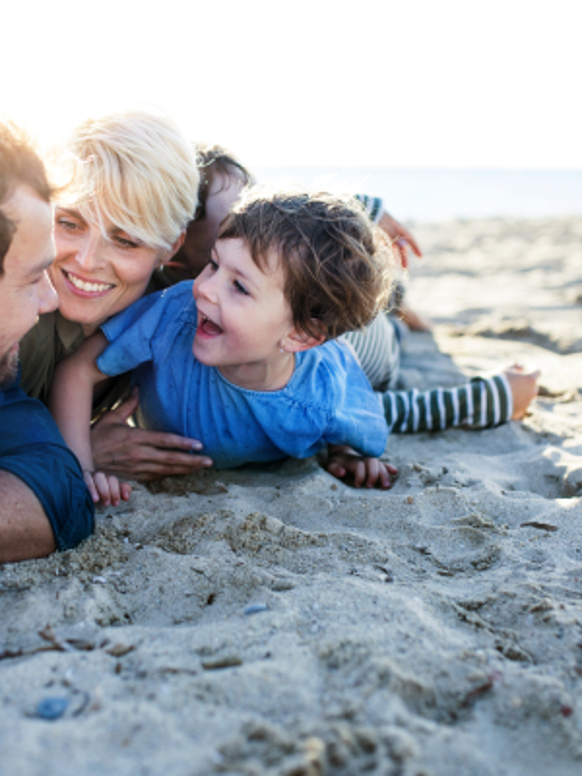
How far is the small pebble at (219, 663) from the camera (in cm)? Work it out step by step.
Opposite edges: (201, 665), (242, 660)
Actual size ~ 2.9 cm
Size in pixels = sqrt((242 - 201)**2 + (665 - 660)**2) = 41 px
Focal length ~ 990 px
Distance = focal length * actual size / size in pixels = 990 * 2.9 / 41 = 70.0 cm
